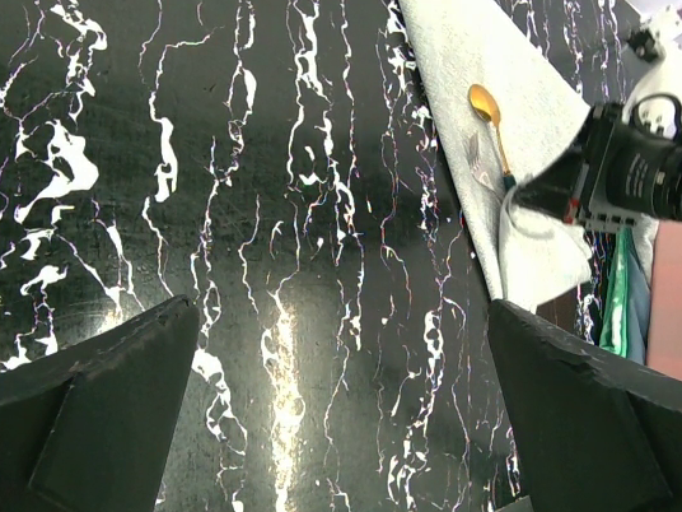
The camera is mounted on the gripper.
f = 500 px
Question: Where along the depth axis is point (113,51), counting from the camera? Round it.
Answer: about 29 centimetres

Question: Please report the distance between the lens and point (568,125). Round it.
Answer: about 63 centimetres

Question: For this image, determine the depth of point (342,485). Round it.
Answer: about 38 centimetres

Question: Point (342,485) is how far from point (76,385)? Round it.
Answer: about 34 centimetres

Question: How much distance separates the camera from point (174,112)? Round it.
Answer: about 31 centimetres

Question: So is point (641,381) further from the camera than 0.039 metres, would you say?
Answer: yes

